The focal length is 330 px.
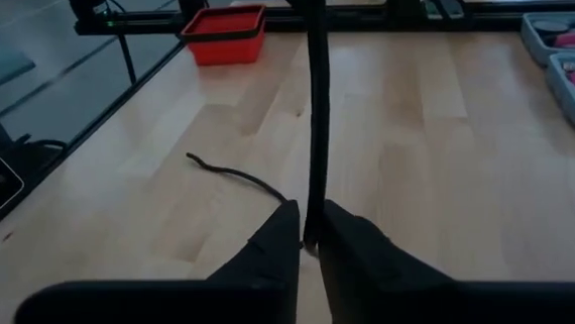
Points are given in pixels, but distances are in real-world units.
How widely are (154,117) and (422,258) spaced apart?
1.073 ft

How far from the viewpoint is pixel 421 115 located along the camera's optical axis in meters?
0.348

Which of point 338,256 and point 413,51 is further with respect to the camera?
point 413,51

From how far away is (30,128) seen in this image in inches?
70.27

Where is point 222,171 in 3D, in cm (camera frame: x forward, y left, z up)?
(31.1, 6.2, -0.9)

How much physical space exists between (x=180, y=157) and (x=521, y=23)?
0.495 meters

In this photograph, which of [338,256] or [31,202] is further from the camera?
[31,202]

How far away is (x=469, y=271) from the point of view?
0.219m

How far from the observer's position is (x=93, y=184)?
315mm

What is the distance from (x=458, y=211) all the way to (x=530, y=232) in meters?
0.047

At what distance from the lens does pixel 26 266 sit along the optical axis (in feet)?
0.814

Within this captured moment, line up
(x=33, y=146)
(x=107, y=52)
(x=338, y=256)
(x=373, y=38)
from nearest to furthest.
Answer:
(x=338, y=256) → (x=33, y=146) → (x=373, y=38) → (x=107, y=52)

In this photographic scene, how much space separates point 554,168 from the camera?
0.915 ft

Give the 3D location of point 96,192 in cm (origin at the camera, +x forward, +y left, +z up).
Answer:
(30.6, 18.3, -2.9)

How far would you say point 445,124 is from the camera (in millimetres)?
333

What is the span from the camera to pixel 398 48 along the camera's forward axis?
0.465 m

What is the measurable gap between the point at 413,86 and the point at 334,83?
9.3 centimetres
